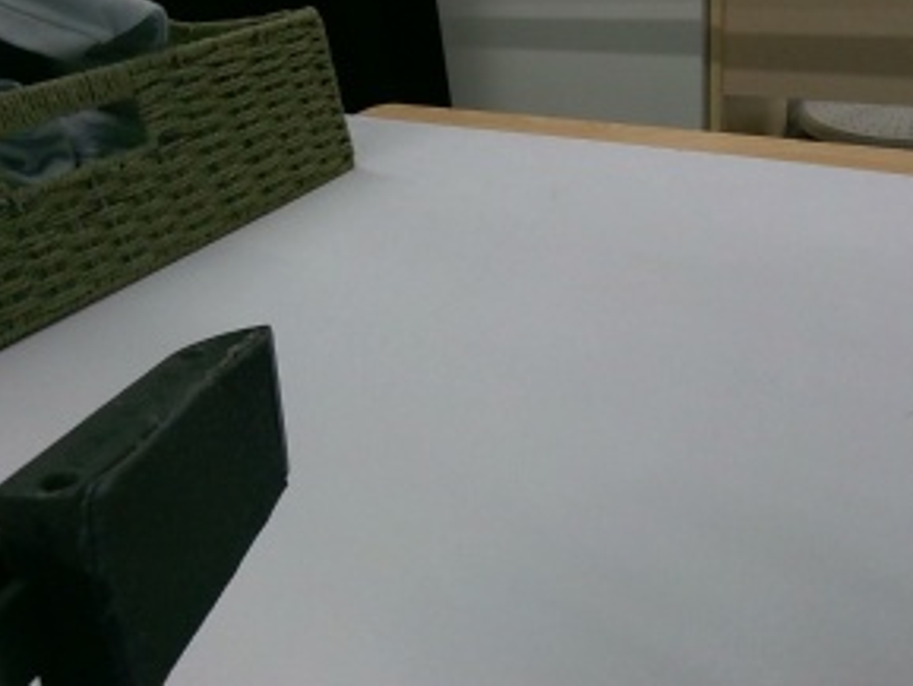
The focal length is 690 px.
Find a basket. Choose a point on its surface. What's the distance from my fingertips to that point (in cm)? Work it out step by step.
Where the fingertips would meet: pixel (596, 346), depth ≈ 11.2 cm
Basket: pixel (4, 251), depth ≈ 35.8 cm
Ahead = object depth − fingertip depth = 35.8 − 11.2 = 24.6 cm
Right of the fingertips ≈ -29.2 cm
Down from the fingertips ≈ -3.5 cm
Straight-line distance = √(ahead² + right² + down²) = √(24.6² + (-29.2)² + (-3.5)²) = 38.3 cm
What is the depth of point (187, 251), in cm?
44.0
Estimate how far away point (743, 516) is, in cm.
22.1
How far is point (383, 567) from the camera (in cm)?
21.9
